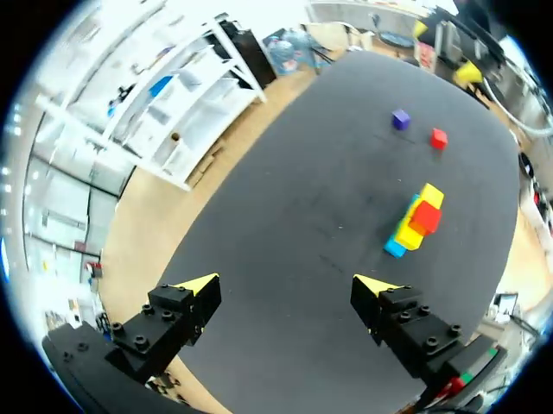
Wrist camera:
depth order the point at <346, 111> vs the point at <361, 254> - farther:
the point at <346, 111>
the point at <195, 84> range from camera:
103 cm
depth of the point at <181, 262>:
40 cm
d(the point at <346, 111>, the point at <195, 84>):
130 cm
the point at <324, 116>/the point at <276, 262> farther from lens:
the point at <324, 116>
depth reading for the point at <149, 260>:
146 cm
